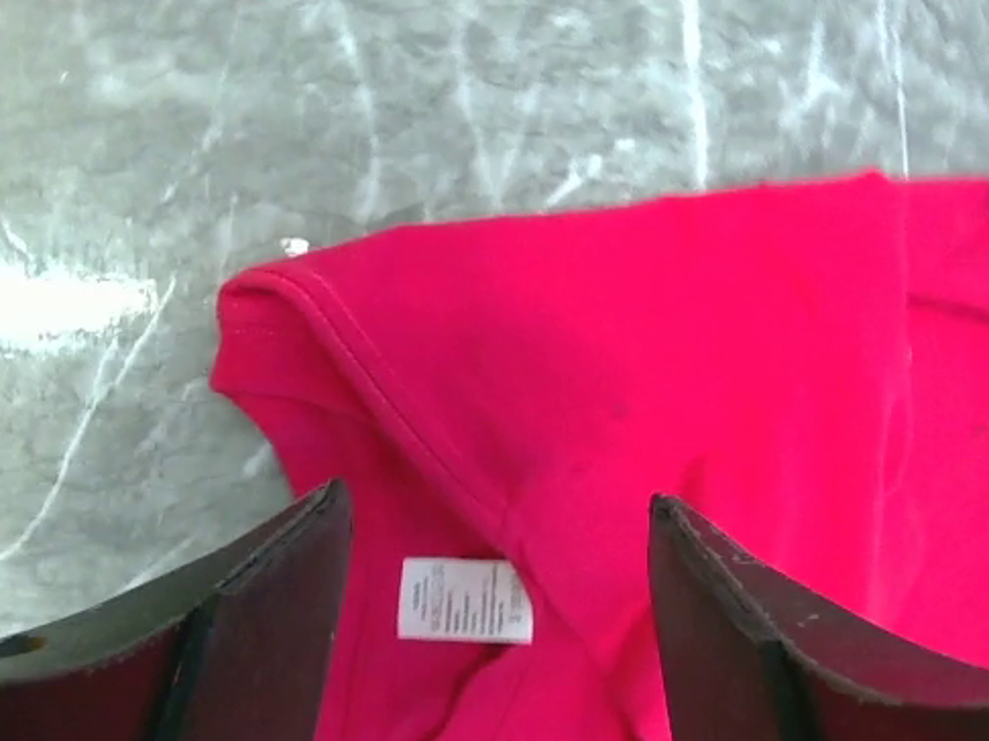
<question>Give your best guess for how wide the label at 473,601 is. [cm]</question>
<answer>approx. 2.6 centimetres</answer>
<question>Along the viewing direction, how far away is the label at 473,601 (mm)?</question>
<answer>approx. 256 millimetres</answer>
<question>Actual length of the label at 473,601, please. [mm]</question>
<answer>approx. 45 millimetres</answer>
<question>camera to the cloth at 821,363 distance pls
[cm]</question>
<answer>approx. 27.9 centimetres</answer>
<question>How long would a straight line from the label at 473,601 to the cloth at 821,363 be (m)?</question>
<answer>approx. 0.145 metres</answer>
